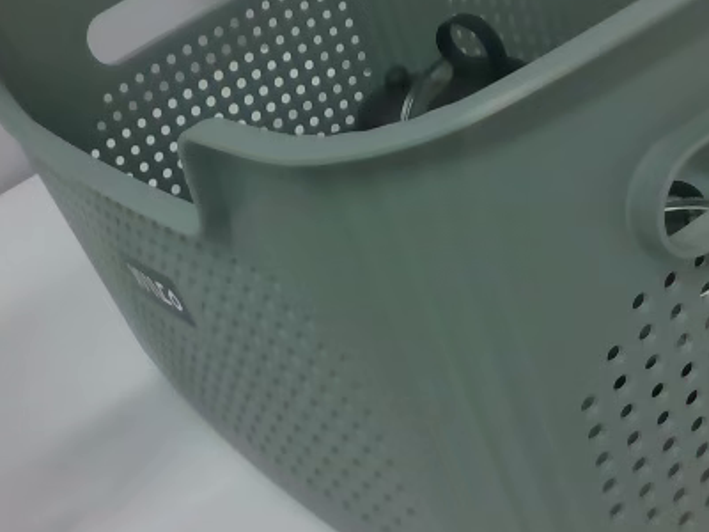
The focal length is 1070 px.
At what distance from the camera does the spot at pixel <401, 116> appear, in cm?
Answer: 53.8 cm
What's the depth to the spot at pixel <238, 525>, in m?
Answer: 0.428 m
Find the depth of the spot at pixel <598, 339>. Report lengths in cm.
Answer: 25.8 cm
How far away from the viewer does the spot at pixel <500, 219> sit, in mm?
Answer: 229 mm
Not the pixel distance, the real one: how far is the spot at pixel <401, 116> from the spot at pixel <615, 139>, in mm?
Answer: 310 mm
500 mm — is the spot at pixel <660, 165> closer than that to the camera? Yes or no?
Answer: yes
